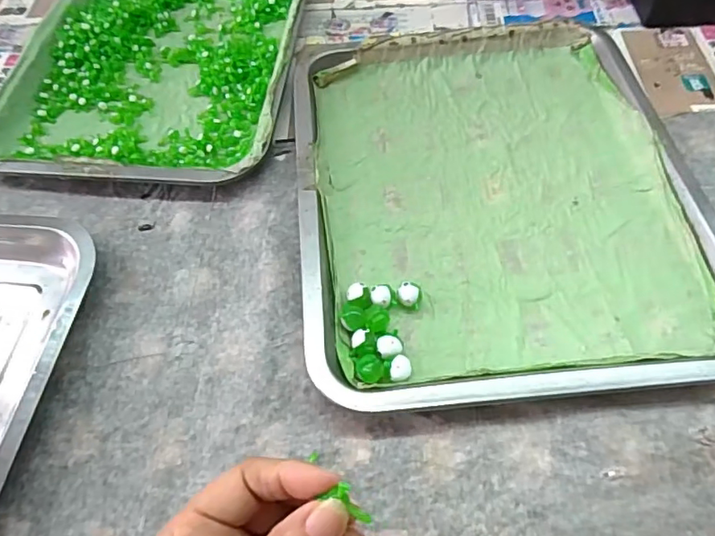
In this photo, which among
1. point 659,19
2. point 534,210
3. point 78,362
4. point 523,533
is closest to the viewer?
point 523,533

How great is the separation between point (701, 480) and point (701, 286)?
0.11 m

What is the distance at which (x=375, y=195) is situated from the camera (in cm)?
38.5

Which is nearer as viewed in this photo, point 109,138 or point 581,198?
point 581,198

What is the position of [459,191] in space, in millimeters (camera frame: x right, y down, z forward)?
(73, -56, 384)

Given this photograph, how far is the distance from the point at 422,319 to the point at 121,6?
16.28 inches

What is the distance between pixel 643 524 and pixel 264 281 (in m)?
0.24

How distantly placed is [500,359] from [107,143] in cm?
33.2

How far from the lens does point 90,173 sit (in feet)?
1.26

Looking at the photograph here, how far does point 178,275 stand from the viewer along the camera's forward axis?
1.171 ft

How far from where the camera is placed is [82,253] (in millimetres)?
340

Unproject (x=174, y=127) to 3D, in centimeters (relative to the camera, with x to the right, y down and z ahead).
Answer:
(-15.2, -11.7, 42.8)

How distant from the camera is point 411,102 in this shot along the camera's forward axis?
43.2cm

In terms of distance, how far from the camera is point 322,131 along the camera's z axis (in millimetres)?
415

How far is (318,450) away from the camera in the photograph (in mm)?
299

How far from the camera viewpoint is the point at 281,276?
1.159 ft

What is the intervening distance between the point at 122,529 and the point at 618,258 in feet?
1.09

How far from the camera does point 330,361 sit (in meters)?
0.31

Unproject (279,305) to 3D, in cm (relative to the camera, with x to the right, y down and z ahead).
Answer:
(-5.0, 2.4, 34.1)

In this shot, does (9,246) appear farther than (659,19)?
No

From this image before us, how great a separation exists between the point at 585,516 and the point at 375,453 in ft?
0.35

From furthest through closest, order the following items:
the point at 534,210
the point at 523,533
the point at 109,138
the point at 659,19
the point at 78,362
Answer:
the point at 659,19 > the point at 109,138 > the point at 534,210 > the point at 78,362 > the point at 523,533

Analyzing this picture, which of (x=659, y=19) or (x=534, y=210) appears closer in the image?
(x=534, y=210)
